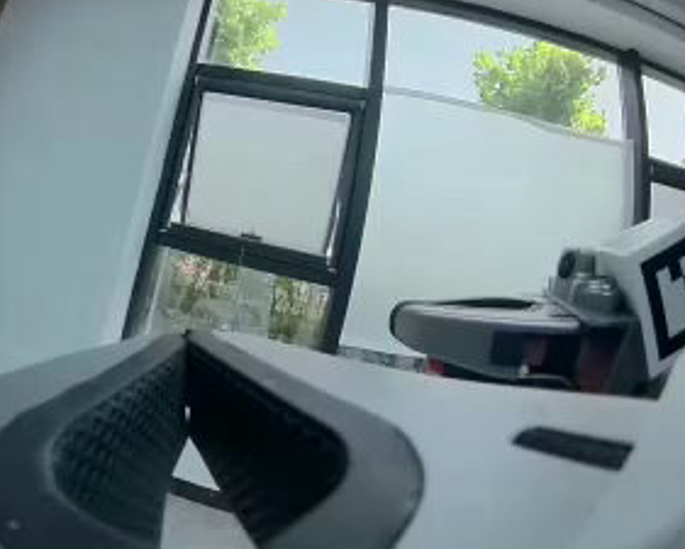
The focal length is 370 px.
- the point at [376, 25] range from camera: 1.67 m
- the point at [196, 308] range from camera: 1.75 m
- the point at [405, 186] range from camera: 1.77 m
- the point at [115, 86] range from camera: 1.23 m
